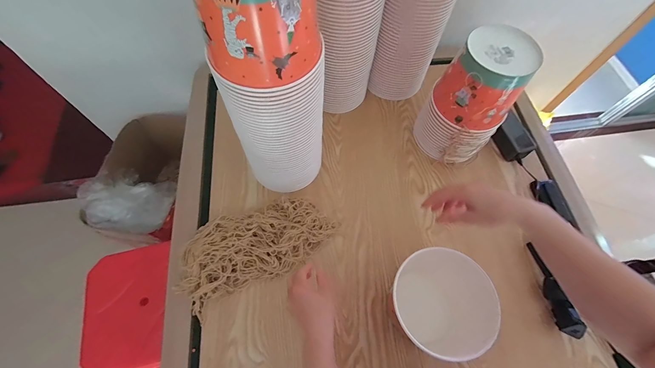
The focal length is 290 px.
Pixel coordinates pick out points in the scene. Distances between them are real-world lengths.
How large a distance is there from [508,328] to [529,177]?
13.19 inches

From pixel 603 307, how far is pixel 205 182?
0.706 meters

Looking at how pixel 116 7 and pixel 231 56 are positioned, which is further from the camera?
pixel 116 7

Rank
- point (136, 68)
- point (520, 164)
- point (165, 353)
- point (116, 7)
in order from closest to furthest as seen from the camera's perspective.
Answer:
point (165, 353), point (520, 164), point (116, 7), point (136, 68)

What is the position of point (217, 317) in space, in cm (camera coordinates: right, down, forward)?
(-20.6, 25.1, 54.8)

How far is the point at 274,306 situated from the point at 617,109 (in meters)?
2.250

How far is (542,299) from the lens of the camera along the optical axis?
58.4cm

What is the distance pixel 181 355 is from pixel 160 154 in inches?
31.39

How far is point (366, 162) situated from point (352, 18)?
1.017 ft

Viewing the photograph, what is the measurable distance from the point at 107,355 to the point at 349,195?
0.680m

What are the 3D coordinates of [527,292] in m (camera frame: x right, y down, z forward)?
(0.403, 0.220, 0.589)

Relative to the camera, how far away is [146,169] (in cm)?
106.5

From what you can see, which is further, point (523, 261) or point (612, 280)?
point (523, 261)

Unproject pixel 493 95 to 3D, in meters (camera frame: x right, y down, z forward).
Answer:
(0.295, -0.157, 0.519)

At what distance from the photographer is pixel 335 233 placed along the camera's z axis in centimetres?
62.6

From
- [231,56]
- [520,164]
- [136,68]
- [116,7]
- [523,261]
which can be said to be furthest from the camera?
[136,68]

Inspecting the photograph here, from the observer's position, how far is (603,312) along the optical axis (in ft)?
1.163

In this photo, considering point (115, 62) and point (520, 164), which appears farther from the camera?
point (115, 62)

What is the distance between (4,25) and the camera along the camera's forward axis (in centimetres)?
69.9

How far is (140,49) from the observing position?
2.783 feet

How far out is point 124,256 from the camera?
2.514 feet

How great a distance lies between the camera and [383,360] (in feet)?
1.755

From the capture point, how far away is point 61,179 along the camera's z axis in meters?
1.415
